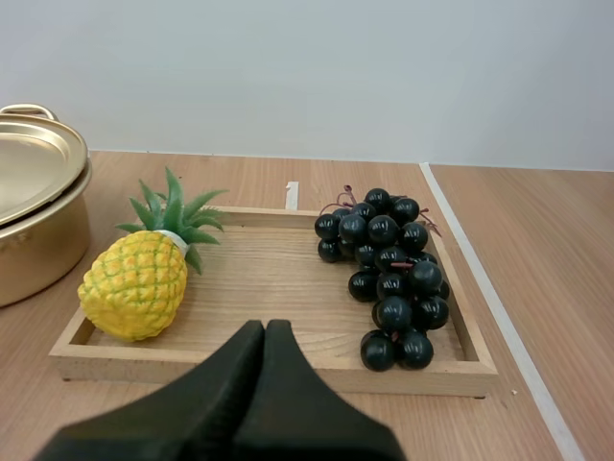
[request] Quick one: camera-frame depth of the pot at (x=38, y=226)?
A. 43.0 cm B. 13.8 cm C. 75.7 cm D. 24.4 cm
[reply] D
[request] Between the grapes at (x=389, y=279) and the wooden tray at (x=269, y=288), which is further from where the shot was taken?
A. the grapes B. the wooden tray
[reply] B
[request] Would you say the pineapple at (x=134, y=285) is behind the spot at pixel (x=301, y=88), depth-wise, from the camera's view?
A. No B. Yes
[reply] A
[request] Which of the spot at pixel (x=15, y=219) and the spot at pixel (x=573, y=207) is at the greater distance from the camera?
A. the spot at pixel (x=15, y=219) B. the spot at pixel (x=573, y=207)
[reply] B
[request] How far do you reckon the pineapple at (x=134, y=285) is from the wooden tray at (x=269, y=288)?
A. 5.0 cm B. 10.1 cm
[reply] B
